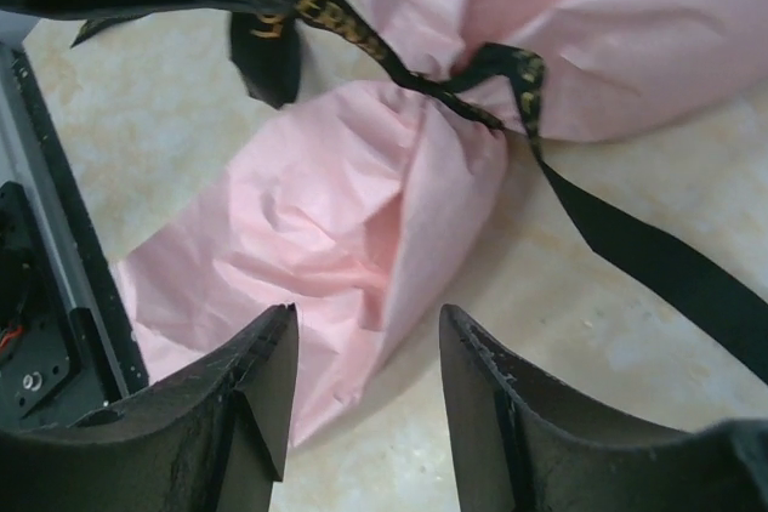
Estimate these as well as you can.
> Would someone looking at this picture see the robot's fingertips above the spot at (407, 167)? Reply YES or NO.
NO.
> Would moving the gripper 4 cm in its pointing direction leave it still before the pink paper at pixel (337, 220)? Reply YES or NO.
YES.
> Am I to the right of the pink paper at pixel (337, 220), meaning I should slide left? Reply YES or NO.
YES.
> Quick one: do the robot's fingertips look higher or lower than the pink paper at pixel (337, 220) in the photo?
Lower.
